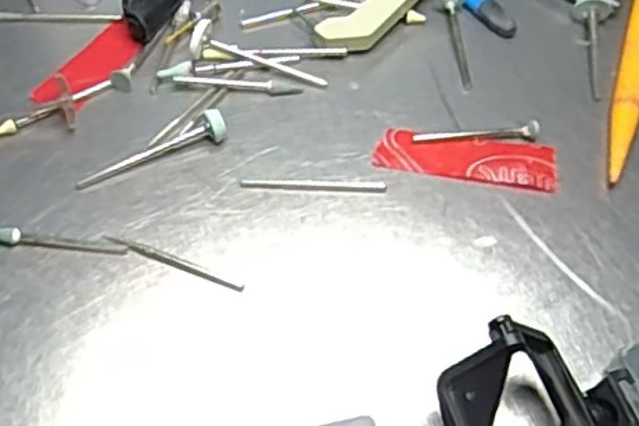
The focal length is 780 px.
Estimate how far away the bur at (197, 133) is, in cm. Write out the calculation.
Endpoints: (79, 189), (219, 109)
Actual size ≈ 4.9 cm
Size in the image = √((219 - 79)² + (189 - 109)²) = 161 px
Distance = focal length · actual size / size in the image = 780 · 4.9 / 161 = 23.7 cm
